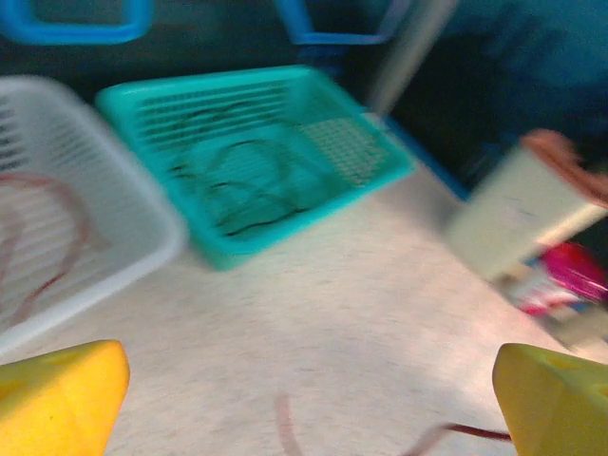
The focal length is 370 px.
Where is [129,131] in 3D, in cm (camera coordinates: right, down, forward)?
(-18.1, -10.0, 38.3)

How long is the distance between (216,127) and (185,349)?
0.324 metres

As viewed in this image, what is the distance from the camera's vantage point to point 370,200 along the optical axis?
2.061 feet

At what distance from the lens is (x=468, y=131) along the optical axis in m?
0.741

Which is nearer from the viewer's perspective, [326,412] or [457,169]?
[326,412]

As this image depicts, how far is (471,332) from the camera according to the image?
0.524 meters

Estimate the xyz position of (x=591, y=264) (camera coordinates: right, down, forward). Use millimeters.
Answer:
(417, 54, 531)

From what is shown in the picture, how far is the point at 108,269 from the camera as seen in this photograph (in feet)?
1.263

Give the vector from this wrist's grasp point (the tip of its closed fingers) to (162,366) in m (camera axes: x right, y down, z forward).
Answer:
(-0.137, 0.099, 0.261)

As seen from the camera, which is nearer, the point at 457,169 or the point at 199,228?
the point at 199,228

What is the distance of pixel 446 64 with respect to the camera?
0.730 m

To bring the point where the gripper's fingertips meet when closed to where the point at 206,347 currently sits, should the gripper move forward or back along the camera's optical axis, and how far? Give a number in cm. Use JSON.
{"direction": "forward", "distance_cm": 28.7}

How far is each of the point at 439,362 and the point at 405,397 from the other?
0.258 ft

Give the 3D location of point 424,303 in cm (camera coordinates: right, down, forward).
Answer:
(17.1, 10.8, 52.6)

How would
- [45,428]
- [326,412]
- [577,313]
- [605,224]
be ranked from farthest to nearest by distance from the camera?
[605,224], [577,313], [326,412], [45,428]

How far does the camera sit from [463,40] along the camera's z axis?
0.693 metres

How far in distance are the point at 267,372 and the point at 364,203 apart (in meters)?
0.330

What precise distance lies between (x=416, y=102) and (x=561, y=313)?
495mm

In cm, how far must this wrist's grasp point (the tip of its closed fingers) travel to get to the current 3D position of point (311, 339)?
34.8

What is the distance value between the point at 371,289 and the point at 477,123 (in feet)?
1.438

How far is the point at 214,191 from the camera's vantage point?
509 millimetres

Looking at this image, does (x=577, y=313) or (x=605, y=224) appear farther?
(x=605, y=224)

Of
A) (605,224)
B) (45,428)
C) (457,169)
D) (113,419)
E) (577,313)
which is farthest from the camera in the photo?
(457,169)

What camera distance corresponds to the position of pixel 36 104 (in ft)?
1.249

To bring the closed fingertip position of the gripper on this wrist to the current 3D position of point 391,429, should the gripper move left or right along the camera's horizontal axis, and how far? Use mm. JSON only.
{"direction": "right", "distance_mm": 93}

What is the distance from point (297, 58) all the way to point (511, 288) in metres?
0.516

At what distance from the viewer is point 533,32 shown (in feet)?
2.009
